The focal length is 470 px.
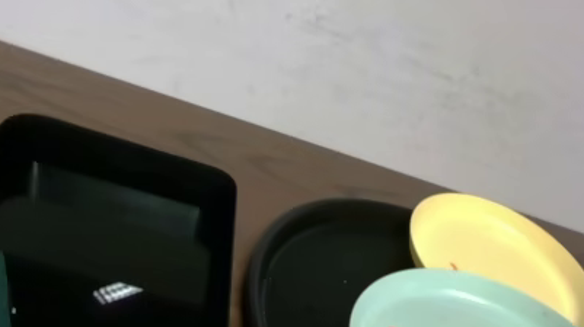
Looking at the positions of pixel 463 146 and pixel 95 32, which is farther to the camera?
pixel 463 146

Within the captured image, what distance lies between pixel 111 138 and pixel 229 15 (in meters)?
0.260

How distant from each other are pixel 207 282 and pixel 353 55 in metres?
0.366

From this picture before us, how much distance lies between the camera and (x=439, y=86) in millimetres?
619

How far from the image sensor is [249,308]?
32.6 cm

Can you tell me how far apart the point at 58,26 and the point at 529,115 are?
603mm

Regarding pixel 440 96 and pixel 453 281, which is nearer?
pixel 453 281

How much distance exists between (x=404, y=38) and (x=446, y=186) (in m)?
0.220

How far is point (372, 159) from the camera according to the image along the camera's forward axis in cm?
66.0

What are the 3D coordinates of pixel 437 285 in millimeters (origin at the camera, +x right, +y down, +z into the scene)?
(120, 102, 399)

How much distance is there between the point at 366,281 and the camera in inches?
16.31

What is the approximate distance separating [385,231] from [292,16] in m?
0.275

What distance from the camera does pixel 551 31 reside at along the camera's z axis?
0.595 metres

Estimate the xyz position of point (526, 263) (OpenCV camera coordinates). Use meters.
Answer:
(0.236, 0.103, 0.495)

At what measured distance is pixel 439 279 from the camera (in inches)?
15.76

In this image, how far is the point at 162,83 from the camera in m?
0.601

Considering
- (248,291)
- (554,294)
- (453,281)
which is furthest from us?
(554,294)

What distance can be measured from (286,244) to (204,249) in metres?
0.080

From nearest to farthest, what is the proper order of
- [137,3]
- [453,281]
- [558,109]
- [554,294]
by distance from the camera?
[453,281], [554,294], [137,3], [558,109]

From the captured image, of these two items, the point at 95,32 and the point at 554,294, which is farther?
the point at 95,32

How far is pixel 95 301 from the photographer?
0.937 feet

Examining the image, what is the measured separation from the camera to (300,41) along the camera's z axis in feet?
1.926

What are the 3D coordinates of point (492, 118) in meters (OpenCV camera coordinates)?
(0.258, -0.057, 0.640)
